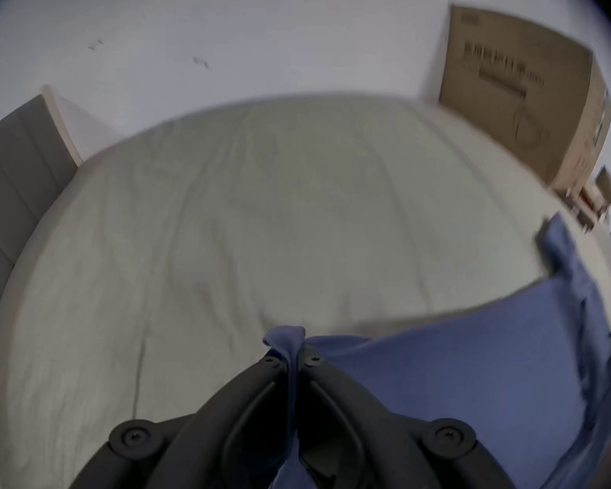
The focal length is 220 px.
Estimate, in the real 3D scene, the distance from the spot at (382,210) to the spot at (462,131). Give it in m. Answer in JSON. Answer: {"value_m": 0.555}
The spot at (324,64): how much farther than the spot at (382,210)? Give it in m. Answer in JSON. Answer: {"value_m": 0.331}
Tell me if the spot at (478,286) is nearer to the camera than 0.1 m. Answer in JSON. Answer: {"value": false}
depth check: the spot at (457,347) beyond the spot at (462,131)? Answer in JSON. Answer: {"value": false}
